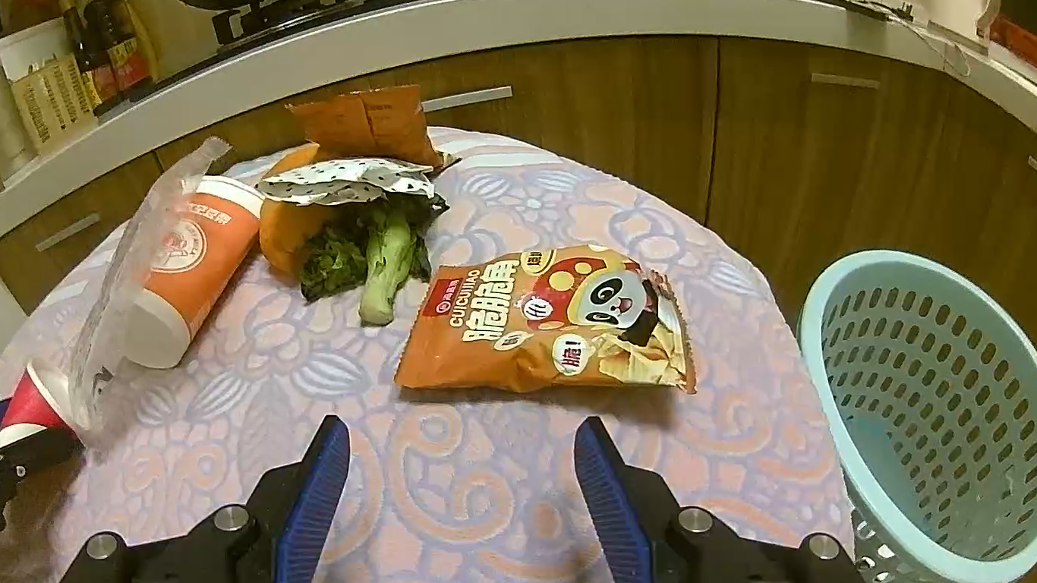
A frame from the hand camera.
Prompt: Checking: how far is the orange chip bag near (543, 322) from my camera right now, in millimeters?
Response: It's about 177 mm away.

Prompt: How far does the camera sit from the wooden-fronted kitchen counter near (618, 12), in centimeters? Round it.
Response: Somewhere near 34 cm.

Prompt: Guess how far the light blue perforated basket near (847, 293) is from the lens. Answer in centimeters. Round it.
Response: Roughly 26 cm.

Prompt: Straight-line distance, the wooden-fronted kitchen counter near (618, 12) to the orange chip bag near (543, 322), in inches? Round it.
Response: I get 13 in.

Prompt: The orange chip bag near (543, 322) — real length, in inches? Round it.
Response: It comes to about 4 in.

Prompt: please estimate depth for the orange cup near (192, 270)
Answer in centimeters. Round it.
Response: 22 cm from the camera.

